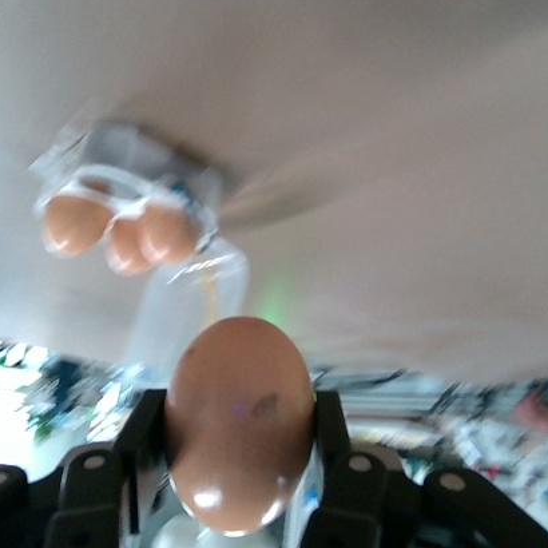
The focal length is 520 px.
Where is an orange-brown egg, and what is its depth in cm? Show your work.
Pixel: (239, 402)
Opposite edges: (166, 425), (312, 425)
Span in pixels = 312 - 166 = 146 px
Real span ≈ 4.0 cm
Distance = focal length · real span / span in pixels = 520 · 4.0 / 146 = 14.2 cm
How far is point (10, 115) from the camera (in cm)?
31.4
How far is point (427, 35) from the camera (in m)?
0.212
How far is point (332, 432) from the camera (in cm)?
13.1
